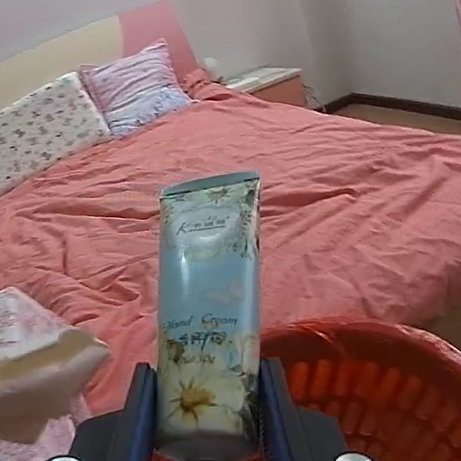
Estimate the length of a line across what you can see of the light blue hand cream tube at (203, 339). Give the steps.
Physical size ~ 2.6 cm
Edge pixels: (158, 339), (259, 339)
Size in the image = 259 - 158 = 101 px
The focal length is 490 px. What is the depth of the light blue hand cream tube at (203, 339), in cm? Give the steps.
Depth = focal length * physical size / size in the image = 490 * 2.6 / 101 = 12.6 cm
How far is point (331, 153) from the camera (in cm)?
130.3
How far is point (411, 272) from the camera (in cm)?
76.7
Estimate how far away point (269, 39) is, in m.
2.731
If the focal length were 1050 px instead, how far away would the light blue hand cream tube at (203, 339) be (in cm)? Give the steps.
Depth = focal length * physical size / size in the image = 1050 * 2.6 / 101 = 27.0 cm
